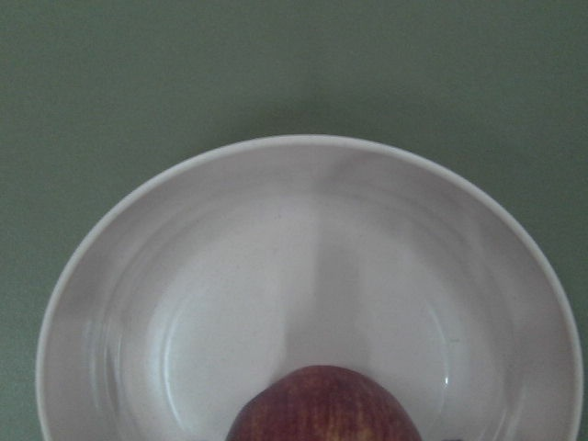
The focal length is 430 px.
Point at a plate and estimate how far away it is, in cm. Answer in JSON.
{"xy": [304, 265], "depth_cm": 16.6}
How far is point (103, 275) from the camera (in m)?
0.16
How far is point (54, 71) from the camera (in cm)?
16.3
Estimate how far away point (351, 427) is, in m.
0.13
